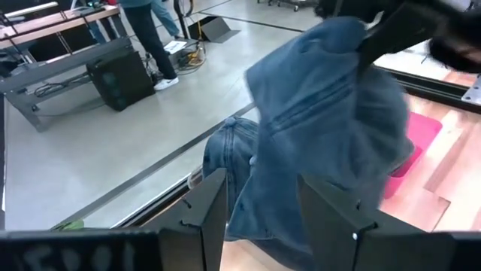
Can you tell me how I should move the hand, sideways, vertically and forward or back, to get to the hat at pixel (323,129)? Right: 0.045 m, up: 0.005 m and forward: 0.061 m
